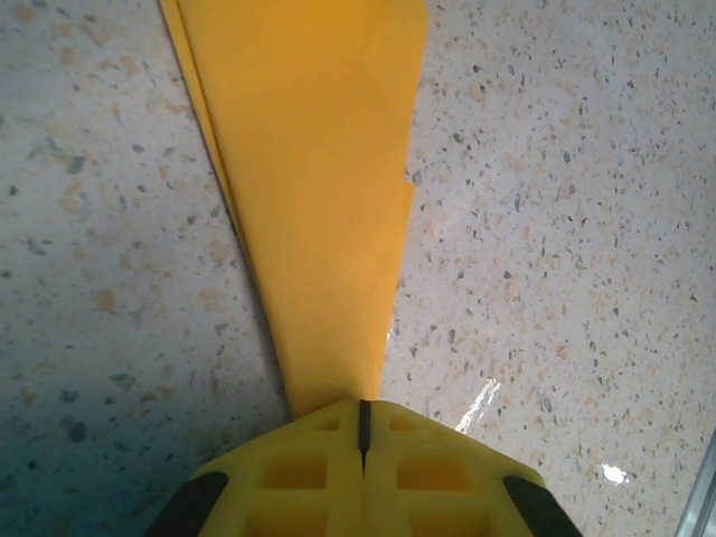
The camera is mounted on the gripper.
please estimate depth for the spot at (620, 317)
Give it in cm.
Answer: It's about 15.4 centimeters away.
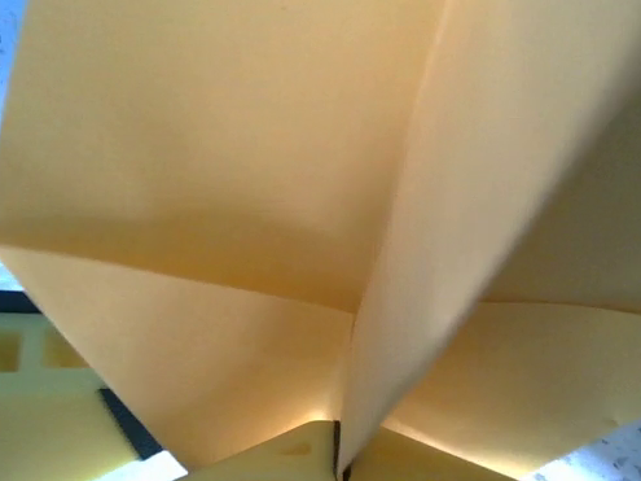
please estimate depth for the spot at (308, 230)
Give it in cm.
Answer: It's about 10.4 centimeters away.
